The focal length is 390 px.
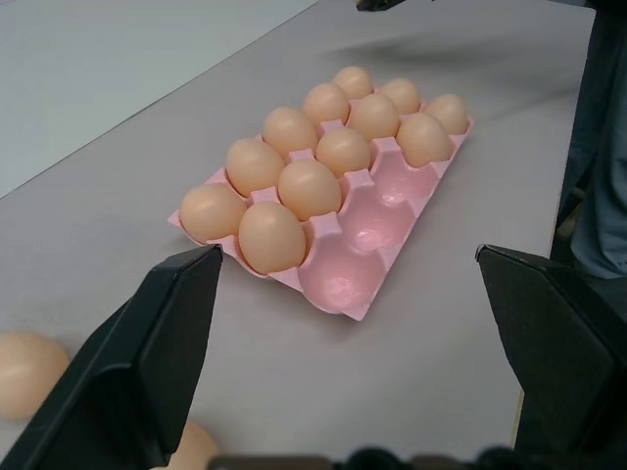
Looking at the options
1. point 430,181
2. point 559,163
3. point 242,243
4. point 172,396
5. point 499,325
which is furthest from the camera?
point 559,163

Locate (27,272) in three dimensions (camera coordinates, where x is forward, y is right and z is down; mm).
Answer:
(238, -178, 22)

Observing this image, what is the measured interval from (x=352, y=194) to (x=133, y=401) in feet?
0.665

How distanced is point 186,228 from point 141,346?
17.5 centimetres

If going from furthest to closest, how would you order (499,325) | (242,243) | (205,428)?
(242,243) > (205,428) > (499,325)

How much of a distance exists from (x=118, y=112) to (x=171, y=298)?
1.157ft

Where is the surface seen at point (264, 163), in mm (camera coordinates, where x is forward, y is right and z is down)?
(254, -33, -49)

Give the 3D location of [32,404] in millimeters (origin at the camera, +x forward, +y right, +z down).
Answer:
(170, -126, 75)

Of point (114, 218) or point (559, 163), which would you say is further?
point (559, 163)

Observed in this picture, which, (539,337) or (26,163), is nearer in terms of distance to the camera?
(539,337)

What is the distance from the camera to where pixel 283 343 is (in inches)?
8.32

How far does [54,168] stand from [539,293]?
0.347 metres

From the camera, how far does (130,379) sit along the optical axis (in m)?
0.059

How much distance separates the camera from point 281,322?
0.723 feet

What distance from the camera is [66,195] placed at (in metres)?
0.285

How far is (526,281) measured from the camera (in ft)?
0.270

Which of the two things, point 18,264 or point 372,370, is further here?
point 18,264

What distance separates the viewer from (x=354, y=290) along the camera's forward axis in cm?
23.0

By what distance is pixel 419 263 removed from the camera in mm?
252

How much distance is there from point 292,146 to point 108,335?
0.228 metres

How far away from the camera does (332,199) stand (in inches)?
9.47

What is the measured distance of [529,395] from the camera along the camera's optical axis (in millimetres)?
80
